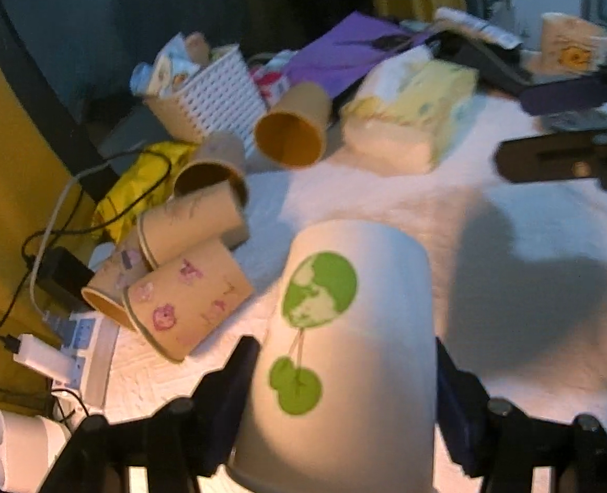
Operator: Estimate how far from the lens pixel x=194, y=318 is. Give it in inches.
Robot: 7.9 inches
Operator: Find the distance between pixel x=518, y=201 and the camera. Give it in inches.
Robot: 8.3 inches
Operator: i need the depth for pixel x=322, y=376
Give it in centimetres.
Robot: 7.0 centimetres
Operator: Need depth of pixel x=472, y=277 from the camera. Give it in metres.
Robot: 0.192 metres
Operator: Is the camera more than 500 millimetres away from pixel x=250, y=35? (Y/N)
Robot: Y
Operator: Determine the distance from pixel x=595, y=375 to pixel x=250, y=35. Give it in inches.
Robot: 34.2 inches
